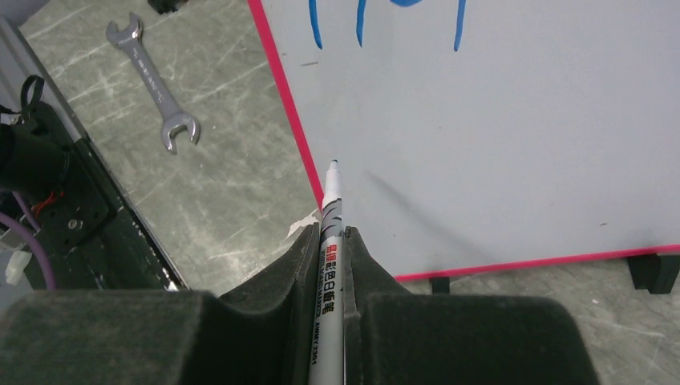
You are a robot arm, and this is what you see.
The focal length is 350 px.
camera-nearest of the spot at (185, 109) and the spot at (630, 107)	spot at (630, 107)
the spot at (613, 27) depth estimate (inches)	6.1
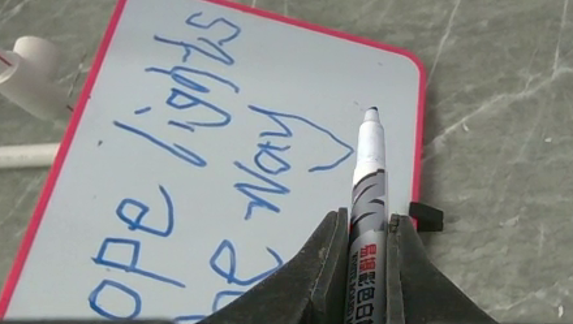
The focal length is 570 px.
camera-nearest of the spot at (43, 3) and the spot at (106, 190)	spot at (106, 190)
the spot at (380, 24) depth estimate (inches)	24.0
